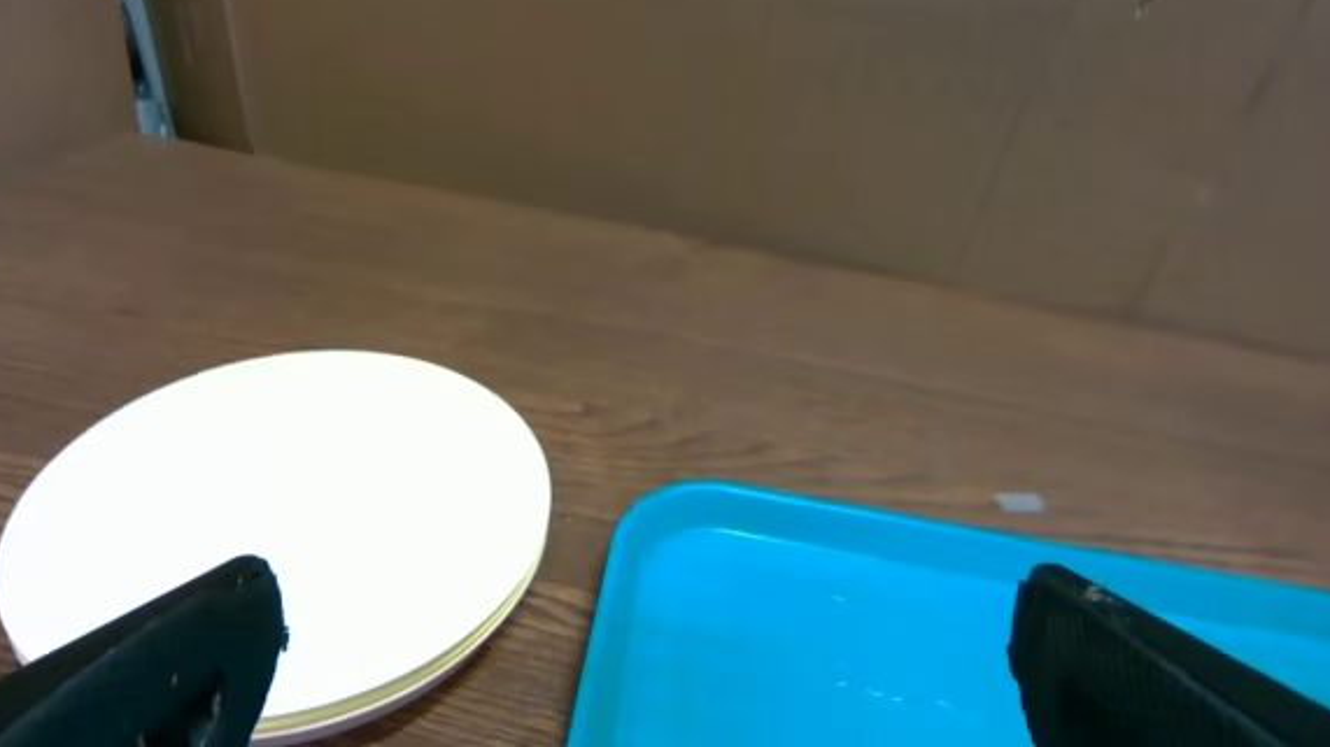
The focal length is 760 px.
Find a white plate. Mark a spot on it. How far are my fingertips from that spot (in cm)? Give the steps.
Where the fingertips would meet: at (642, 597), depth: about 9.5 cm
White plate: at (343, 464), depth: about 33.4 cm
Ahead = object depth - fingertip depth = 33.4 - 9.5 = 23.9 cm
Right of the fingertips: about -13.5 cm
Down from the fingertips: about 2.6 cm
Distance = sqrt(ahead^2 + right^2 + down^2) = sqrt(23.9^2 + (-13.5)^2 + 2.6^2) = 27.6 cm
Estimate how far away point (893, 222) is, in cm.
59.2
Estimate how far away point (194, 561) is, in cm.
28.1
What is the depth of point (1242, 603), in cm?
33.1
